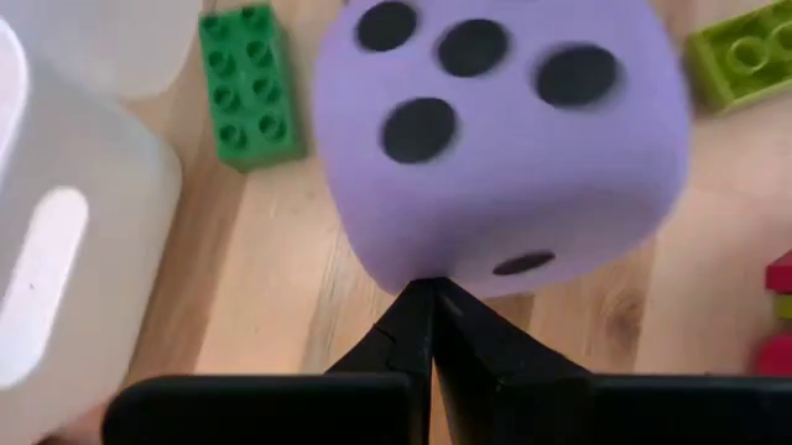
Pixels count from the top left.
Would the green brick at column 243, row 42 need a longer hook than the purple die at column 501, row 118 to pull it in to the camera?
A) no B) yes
B)
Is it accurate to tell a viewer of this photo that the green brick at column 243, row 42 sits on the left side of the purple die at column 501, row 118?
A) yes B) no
A)
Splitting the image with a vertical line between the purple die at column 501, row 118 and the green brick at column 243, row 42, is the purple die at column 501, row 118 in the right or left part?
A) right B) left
A)
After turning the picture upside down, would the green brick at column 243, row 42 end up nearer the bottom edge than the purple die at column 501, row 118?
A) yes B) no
A)
